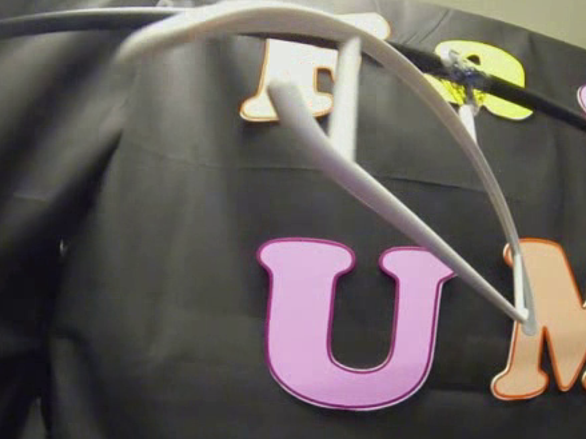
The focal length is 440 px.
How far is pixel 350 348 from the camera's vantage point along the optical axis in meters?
0.58

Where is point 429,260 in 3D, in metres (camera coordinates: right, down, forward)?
(0.203, 0.066, 0.612)

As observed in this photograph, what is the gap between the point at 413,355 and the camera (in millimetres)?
572

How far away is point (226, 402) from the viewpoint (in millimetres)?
553

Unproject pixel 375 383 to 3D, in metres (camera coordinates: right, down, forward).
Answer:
(0.117, 0.267, 0.562)

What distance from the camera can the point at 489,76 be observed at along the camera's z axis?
10.25 inches

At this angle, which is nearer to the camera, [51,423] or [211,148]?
[51,423]

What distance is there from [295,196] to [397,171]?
170 mm

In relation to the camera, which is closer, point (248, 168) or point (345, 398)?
point (345, 398)

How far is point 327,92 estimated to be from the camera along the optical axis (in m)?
0.75

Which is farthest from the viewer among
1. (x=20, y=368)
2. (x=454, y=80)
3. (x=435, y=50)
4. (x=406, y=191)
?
(x=435, y=50)

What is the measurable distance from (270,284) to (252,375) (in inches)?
6.05

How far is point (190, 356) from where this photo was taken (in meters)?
0.57

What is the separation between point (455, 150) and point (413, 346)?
384mm

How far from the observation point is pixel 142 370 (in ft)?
1.83

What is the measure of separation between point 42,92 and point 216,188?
0.35 meters

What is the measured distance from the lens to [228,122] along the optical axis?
2.447 feet

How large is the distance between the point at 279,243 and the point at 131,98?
1.402 ft

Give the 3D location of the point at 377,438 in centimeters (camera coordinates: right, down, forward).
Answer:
(11.8, 35.9, 53.4)

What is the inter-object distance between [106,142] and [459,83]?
582 millimetres

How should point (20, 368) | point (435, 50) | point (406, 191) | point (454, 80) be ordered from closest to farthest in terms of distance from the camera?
point (454, 80) < point (20, 368) < point (406, 191) < point (435, 50)

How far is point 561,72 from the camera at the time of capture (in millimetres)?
805

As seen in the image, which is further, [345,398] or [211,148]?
[211,148]
